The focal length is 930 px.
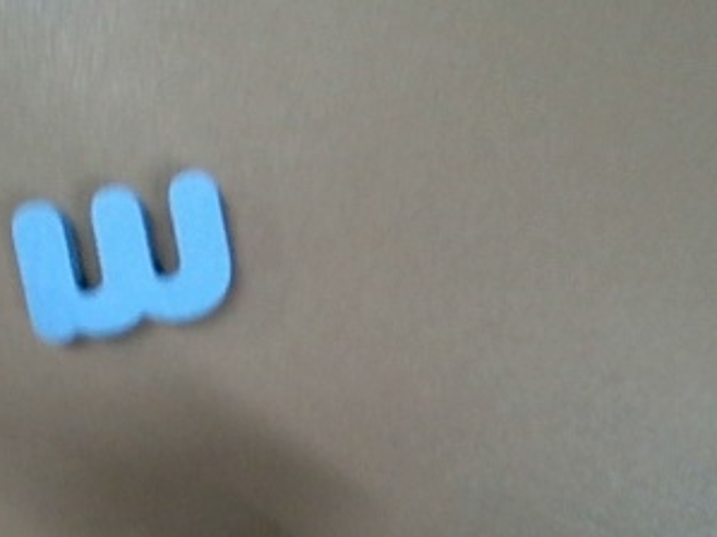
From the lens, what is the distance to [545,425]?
0.176m

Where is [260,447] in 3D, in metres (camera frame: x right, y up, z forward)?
(-0.018, -0.033, 0.170)

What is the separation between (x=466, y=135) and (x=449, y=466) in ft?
0.195

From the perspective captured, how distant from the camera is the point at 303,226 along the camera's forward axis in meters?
0.170

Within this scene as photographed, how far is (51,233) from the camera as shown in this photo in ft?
0.515

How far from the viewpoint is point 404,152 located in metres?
0.172

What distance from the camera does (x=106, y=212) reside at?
6.22 inches

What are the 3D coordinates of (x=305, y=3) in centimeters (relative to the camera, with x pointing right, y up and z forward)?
(-1.0, 4.5, 16.9)

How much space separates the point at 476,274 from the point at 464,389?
0.069 feet

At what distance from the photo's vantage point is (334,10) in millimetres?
170

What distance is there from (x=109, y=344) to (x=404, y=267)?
5.5 centimetres

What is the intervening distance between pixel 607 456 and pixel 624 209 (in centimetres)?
4.5

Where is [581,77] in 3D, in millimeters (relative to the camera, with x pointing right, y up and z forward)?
(38, 32, 175)

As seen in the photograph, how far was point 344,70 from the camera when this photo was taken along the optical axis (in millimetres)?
170

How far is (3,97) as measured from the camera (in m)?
0.163

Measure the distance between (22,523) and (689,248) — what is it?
132 millimetres

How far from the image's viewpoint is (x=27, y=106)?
0.163 m

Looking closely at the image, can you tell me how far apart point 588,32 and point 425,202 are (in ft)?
0.130
